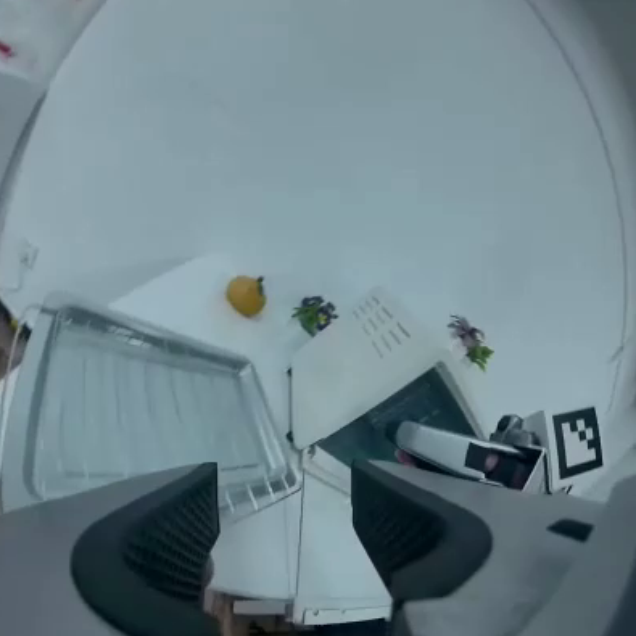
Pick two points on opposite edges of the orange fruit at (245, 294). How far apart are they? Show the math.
Actual size: about 9.3 cm
Edges: (245, 276), (245, 316)
Size in pixels = 316 - 276 = 40 px
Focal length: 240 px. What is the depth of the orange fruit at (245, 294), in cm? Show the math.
Distance from the camera = focal length * actual size / size in pixels = 240 * 9.3 / 40 = 55.8 cm
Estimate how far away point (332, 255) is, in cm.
59.9
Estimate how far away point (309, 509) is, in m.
0.30
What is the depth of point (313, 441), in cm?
34.3
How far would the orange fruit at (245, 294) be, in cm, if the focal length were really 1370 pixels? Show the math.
Distance from the camera = focal length * actual size / size in pixels = 1370 * 9.3 / 40 = 318.5 cm
